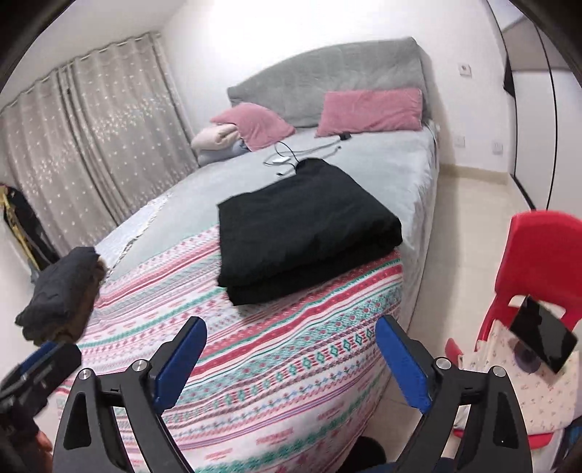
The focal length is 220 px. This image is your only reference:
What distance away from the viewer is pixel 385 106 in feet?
3.445

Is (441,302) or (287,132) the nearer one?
(441,302)

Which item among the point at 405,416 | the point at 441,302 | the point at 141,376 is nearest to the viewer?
the point at 141,376

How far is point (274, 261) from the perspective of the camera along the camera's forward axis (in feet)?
1.002

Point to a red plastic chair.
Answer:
(538, 262)

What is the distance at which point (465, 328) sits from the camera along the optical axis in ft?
1.820

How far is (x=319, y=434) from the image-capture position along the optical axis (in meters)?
0.196

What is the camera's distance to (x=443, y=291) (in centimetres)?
69.2

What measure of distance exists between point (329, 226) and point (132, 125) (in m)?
2.851

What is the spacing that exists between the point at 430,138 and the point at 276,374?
1238 mm

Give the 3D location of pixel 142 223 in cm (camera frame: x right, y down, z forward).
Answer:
(-82.9, -17.9, 103.9)

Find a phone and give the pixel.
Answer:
[542, 338]

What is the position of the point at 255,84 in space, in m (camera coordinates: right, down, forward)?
(-0.343, -1.573, 1.618)

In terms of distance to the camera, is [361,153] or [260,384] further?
[361,153]

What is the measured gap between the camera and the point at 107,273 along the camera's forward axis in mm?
691

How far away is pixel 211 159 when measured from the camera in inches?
68.87

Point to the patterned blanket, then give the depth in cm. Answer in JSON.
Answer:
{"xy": [276, 349], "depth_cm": 27.0}

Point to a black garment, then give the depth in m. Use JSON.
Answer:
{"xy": [302, 233], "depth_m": 0.318}

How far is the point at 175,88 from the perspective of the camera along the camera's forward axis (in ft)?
6.929

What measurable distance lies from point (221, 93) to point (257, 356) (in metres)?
2.665

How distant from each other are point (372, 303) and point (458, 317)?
1.856 ft
